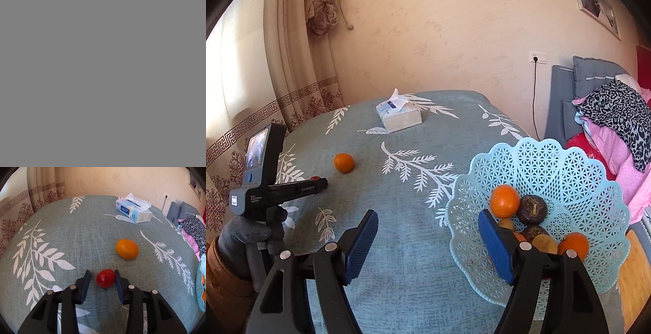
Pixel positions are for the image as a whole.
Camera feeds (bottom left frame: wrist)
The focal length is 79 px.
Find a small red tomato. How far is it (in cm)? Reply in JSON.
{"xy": [106, 278], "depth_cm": 10.3}
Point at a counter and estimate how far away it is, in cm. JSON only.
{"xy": [77, 238], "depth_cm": 17.5}
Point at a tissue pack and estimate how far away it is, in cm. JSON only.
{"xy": [133, 210], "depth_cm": 21.3}
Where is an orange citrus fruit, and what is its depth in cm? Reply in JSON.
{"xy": [127, 249], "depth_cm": 13.1}
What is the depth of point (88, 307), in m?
0.094
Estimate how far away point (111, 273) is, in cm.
10.7
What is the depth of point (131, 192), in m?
0.777
